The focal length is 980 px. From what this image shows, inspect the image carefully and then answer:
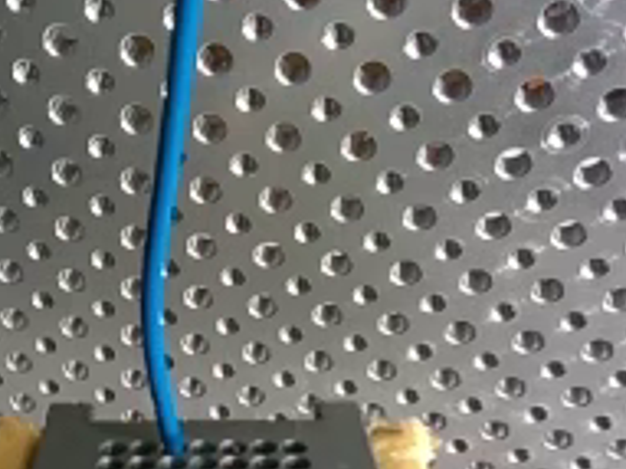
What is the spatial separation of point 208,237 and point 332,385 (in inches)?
2.70

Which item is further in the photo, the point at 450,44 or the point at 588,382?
the point at 588,382

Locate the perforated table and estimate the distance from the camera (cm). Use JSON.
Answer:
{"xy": [558, 221], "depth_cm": 27.7}

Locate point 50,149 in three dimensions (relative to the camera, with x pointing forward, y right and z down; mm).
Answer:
(271, -73, -24)

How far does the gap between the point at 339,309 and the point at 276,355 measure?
28 millimetres

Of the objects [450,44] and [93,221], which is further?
[93,221]

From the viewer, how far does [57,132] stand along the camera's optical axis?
0.879ft

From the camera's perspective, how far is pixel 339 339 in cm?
30.8

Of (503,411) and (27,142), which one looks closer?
(27,142)

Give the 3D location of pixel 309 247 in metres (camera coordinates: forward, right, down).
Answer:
(0.287, -0.001, 0.004)

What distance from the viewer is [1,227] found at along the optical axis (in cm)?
28.9

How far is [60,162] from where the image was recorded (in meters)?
0.275

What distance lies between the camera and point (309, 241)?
0.940ft

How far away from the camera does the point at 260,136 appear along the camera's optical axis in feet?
0.875

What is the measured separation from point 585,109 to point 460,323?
0.078 meters

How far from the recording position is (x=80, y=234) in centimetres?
29.1

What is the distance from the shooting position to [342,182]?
0.274 metres

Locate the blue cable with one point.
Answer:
(158, 221)

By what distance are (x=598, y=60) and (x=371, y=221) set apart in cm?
7.0
